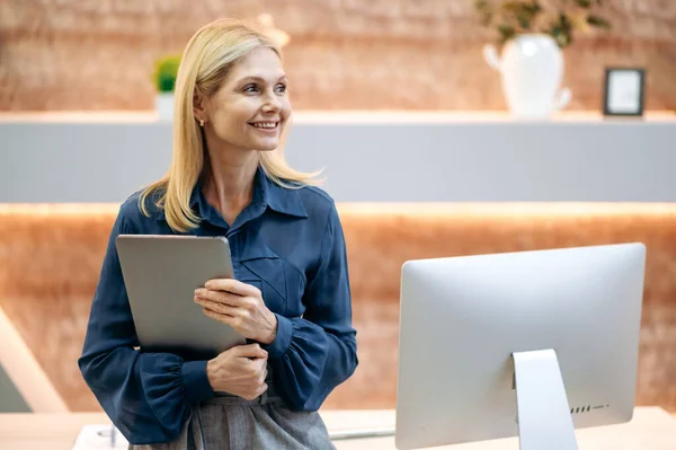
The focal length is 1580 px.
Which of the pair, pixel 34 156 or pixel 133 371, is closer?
pixel 133 371

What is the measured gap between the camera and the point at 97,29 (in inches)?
205

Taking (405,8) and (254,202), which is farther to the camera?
(405,8)

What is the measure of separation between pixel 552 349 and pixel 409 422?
285mm

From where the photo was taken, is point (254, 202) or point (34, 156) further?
point (34, 156)

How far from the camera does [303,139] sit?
479cm

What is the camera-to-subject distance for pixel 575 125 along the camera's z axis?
4840 mm

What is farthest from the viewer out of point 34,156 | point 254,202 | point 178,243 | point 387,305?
point 387,305

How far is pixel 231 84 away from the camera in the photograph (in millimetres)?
2808

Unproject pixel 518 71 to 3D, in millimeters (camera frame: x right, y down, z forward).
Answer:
(553, -469, 4843)

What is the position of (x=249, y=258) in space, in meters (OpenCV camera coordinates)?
(-0.16, 0.06, 2.85)

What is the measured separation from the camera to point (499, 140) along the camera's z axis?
4.83 meters

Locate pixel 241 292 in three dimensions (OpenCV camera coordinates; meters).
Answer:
(-0.15, 0.11, 2.54)

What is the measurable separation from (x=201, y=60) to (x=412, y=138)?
205 centimetres

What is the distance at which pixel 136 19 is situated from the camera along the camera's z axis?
17.1ft

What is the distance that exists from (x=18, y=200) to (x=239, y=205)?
201 cm

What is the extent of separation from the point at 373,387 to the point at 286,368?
298 centimetres

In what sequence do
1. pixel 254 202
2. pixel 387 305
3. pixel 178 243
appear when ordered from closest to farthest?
1. pixel 178 243
2. pixel 254 202
3. pixel 387 305

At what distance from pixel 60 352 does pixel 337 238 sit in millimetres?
2795

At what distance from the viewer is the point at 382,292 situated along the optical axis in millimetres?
5623

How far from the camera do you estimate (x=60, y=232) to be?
5.46m

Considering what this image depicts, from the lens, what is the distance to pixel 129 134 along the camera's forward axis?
15.6 feet

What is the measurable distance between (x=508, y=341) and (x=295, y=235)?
1.56ft
